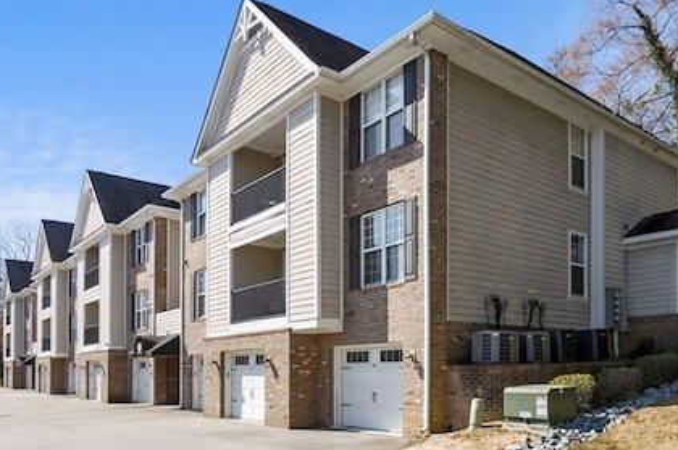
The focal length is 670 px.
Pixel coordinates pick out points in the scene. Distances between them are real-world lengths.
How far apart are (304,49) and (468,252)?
22.4ft

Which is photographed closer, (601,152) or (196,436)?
(196,436)

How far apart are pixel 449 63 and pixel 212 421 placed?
1156 cm

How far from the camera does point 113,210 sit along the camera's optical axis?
32256mm

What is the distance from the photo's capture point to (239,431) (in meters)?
15.7

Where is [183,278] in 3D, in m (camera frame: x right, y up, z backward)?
(-5.85, -2.01, -24.98)

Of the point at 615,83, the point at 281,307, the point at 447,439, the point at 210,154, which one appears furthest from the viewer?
the point at 615,83

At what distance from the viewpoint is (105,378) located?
2988 centimetres

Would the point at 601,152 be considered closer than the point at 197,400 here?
Yes

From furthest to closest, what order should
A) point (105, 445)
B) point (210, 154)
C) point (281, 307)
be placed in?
point (210, 154)
point (281, 307)
point (105, 445)

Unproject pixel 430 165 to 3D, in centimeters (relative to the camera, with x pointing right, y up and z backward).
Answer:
(188, 123, -1376)

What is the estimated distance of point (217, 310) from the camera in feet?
66.3

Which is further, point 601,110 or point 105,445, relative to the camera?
point 601,110

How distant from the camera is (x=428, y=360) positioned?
12986mm

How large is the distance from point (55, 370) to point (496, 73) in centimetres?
3413

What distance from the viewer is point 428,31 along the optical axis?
1349cm

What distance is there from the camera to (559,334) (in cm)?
1494

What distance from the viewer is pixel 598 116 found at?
691 inches

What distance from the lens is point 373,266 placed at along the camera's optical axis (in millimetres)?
15058

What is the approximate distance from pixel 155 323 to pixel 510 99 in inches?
696

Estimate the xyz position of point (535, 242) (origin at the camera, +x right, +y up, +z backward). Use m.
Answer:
(4.71, -0.43, -15.90)

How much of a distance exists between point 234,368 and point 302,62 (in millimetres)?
9099

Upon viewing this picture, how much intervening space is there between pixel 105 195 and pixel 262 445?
23320 millimetres
